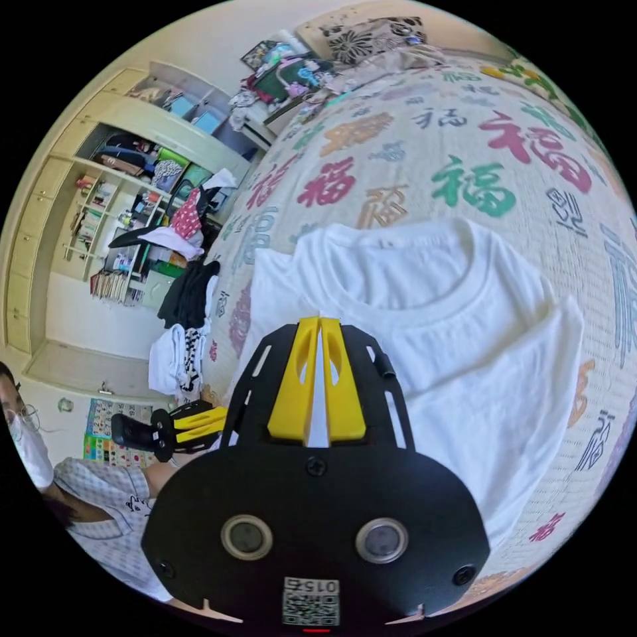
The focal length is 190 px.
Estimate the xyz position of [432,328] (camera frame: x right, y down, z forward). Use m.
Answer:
(0.098, 0.007, 0.141)

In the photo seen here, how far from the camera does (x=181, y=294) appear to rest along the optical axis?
36.6cm

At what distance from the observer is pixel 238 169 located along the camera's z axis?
153.4 cm

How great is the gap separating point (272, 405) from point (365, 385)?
38mm

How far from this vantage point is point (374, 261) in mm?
189

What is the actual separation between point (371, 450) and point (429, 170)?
283 mm

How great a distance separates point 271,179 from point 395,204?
442 millimetres

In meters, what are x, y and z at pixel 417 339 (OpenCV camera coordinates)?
(0.087, 0.016, 0.148)

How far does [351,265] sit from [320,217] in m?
0.114

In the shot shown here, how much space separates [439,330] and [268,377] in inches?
5.47

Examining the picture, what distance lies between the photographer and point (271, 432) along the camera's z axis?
0.190 ft

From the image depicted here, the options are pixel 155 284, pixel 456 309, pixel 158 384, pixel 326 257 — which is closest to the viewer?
pixel 456 309

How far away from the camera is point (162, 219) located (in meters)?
1.286

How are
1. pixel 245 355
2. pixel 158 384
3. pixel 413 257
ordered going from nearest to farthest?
pixel 413 257 < pixel 245 355 < pixel 158 384

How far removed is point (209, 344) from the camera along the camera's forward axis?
0.408 metres

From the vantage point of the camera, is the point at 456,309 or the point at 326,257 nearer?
the point at 456,309

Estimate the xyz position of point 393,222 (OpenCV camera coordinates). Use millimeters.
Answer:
(87, -111, 184)

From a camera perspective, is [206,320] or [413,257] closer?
[413,257]

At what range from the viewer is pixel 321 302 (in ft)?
0.732

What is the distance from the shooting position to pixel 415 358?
0.145 metres

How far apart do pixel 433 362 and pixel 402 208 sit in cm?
17.1

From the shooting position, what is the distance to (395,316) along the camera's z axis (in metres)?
0.165

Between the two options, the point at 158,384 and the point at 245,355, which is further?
the point at 158,384
